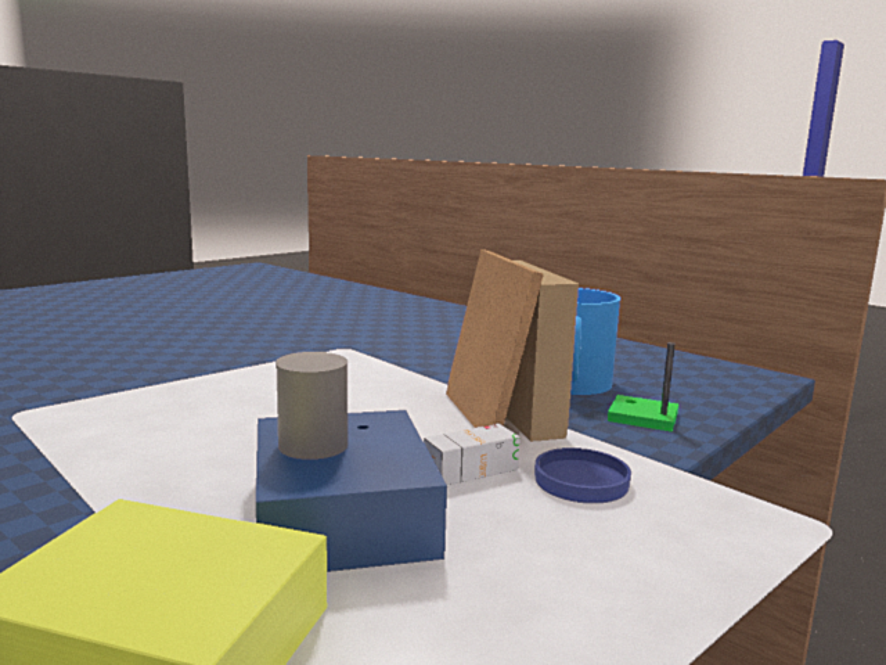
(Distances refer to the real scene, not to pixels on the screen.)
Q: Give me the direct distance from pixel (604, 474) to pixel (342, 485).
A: approximately 231 mm
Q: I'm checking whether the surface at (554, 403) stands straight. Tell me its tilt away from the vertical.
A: approximately 0 degrees
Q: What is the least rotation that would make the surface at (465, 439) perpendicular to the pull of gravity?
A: approximately 2 degrees
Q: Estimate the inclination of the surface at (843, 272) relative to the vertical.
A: approximately 0 degrees
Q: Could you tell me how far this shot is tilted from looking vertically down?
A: approximately 76 degrees
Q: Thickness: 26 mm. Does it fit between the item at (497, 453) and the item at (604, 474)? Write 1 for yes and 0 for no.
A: 0
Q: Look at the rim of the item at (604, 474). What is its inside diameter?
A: approximately 68 mm
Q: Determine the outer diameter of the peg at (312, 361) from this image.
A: approximately 47 mm
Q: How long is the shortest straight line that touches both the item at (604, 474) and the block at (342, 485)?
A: approximately 94 mm
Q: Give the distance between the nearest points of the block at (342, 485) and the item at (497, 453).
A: approximately 12 mm
